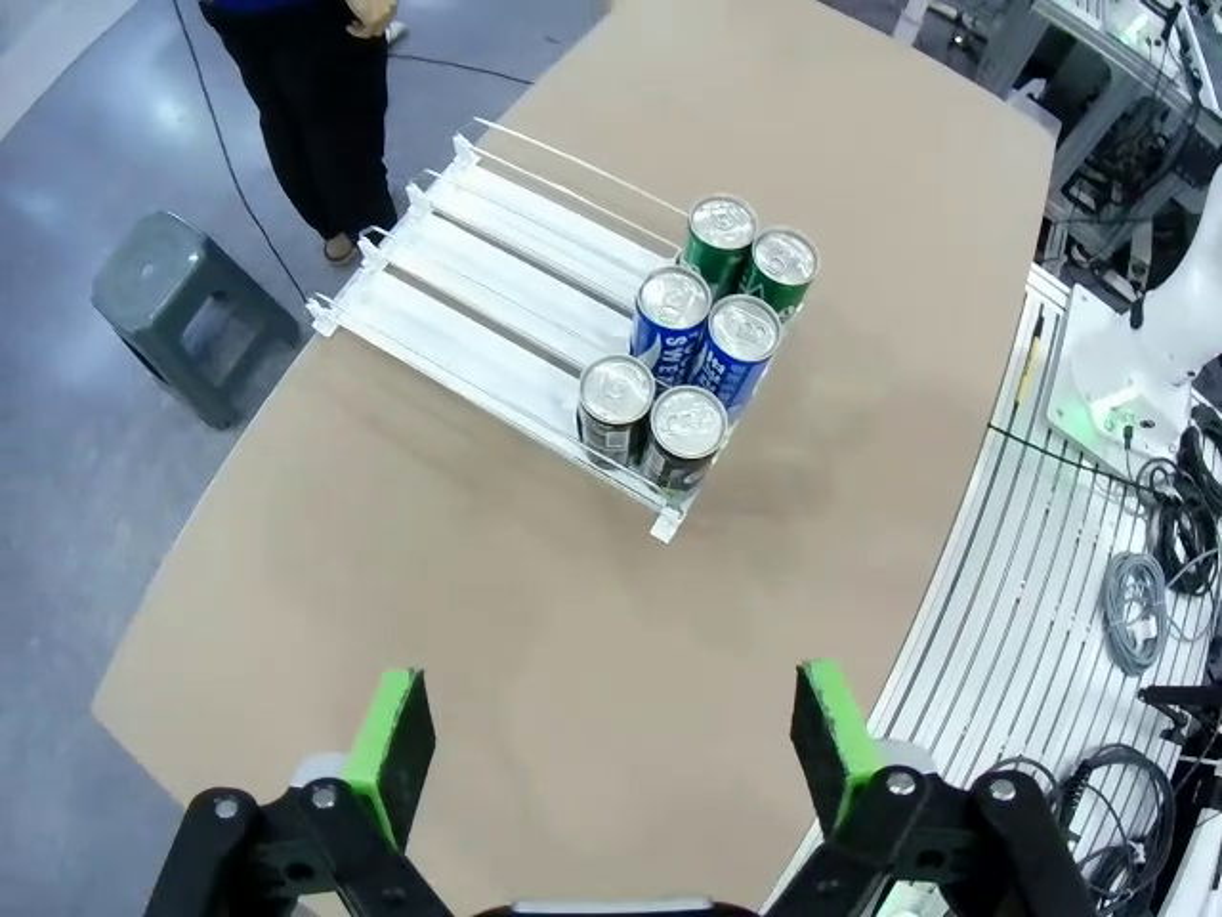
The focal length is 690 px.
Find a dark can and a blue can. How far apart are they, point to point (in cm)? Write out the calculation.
Dark can: at (690, 425), depth ≈ 45.7 cm
Blue can: at (673, 297), depth ≈ 46.5 cm
Difference in the image plane ≈ 9.0 cm
Depth difference = 46.5 - 45.7 = 0.8 cm
Total distance = √(difference in the image plane² + depth difference²) = √(9.0² + 0.8²) = 9.0 cm
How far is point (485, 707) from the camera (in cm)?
51.6
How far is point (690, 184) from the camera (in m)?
0.661
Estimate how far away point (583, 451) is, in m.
0.564
